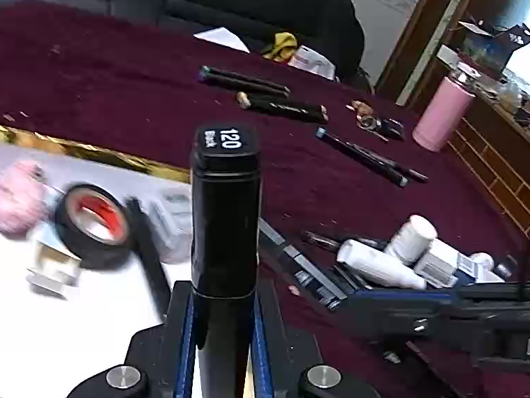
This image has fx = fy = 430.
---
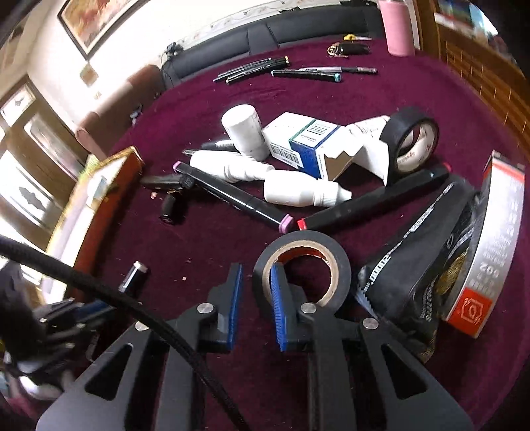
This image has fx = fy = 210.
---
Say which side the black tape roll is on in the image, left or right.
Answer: right
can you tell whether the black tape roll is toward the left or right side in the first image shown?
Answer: left
